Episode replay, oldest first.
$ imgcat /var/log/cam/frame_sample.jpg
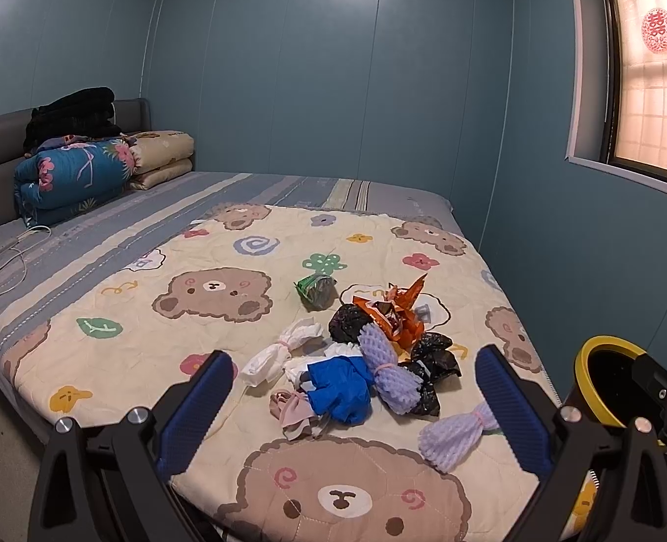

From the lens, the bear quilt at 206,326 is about 46 cm away.
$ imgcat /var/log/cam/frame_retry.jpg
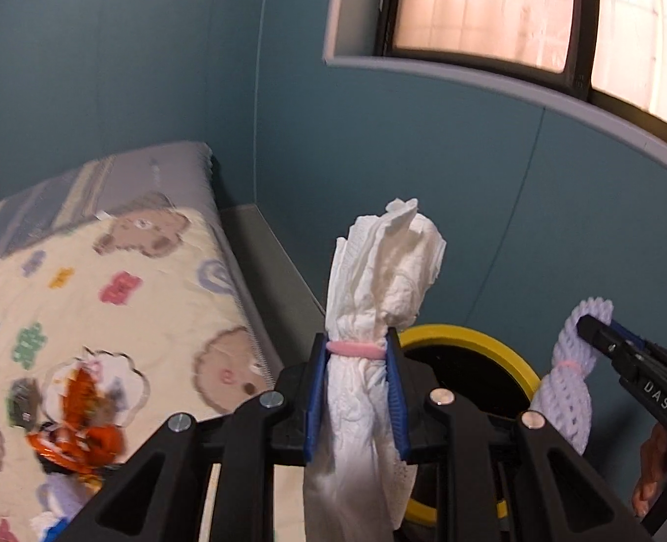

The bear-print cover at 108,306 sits 40 cm from the camera.
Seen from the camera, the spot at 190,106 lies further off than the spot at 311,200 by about 24 cm.
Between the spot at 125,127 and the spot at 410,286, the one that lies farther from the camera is the spot at 125,127.
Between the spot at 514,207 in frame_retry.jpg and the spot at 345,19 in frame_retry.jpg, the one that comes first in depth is the spot at 514,207 in frame_retry.jpg.
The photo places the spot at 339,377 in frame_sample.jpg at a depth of 32 cm.
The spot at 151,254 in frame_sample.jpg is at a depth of 65 cm.
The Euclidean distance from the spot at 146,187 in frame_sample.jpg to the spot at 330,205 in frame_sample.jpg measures 110 cm.
